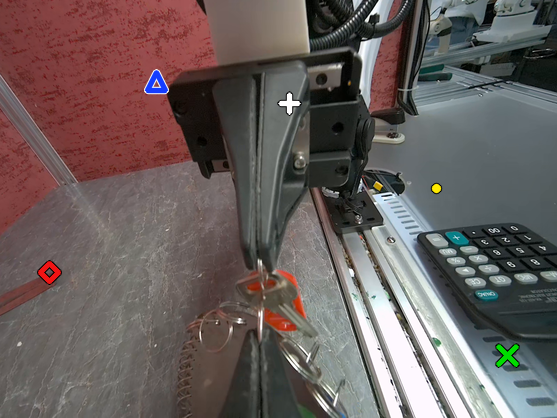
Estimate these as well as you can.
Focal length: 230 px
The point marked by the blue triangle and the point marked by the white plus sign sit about 63 centimeters from each other.
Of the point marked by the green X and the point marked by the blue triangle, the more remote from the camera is the point marked by the blue triangle.
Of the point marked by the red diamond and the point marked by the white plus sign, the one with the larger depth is the point marked by the red diamond.
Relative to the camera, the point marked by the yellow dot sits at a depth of 40 centimeters.
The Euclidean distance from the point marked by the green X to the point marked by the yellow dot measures 24 centimeters.
